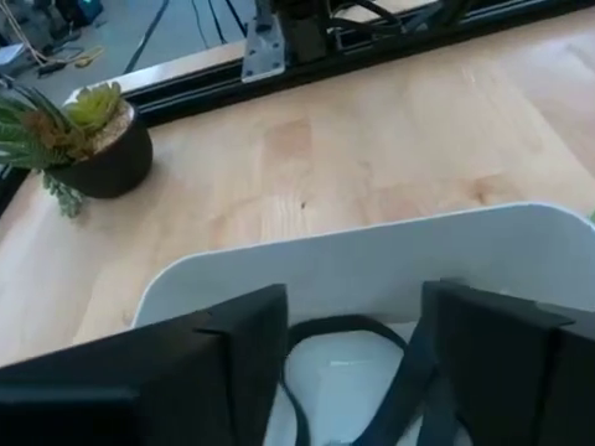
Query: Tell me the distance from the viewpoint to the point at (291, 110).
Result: It's roughly 16.3 in from the lens.
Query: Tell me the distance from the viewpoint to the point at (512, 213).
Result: It's roughly 6.5 in from the lens.
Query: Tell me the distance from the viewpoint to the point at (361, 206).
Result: It's roughly 11.8 in from the lens.
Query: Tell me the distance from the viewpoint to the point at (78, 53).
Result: It's roughly 129.1 in from the lens.
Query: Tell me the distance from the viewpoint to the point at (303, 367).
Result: It's roughly 8.8 in from the lens.
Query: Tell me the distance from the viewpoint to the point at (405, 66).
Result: It's roughly 16.2 in from the lens.
